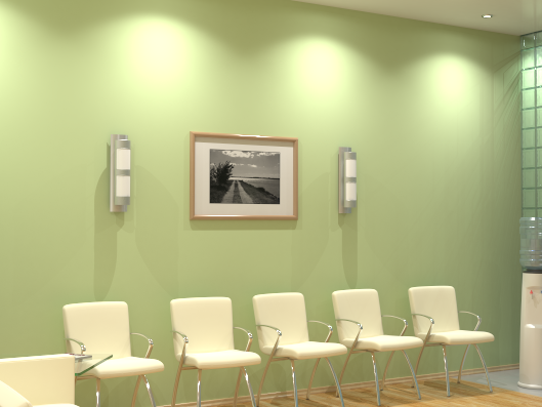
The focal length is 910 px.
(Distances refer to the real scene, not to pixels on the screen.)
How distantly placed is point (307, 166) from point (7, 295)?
2686mm

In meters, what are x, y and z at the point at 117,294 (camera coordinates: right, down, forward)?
(-1.15, 0.68, 6.91)

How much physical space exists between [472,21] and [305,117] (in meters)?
1.98

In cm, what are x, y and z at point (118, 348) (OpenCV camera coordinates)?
(-110, 105, 667)

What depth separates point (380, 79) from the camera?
818 cm

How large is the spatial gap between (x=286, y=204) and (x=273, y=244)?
0.36m

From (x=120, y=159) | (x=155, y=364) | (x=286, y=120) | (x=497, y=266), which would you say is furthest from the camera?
(x=497, y=266)

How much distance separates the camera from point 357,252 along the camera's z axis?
8014 mm

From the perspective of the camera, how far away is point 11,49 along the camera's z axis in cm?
655

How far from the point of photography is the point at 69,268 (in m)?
6.73

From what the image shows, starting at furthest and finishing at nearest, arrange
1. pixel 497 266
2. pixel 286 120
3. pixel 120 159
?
pixel 497 266 → pixel 286 120 → pixel 120 159

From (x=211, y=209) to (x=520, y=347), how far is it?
3.05 m

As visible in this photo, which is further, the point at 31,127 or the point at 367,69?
the point at 367,69

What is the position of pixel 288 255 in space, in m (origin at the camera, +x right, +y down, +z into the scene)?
(0.15, 0.44, 7.67)

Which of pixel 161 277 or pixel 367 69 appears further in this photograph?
pixel 367 69

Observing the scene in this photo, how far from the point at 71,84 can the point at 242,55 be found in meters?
1.46

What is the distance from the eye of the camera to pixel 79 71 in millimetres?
6791

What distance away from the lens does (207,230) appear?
729 centimetres

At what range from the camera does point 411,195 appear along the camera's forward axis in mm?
8337

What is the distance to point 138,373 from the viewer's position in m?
6.20

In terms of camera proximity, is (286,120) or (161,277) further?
(286,120)

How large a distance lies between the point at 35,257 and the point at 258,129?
209 centimetres

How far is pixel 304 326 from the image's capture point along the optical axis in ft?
24.5
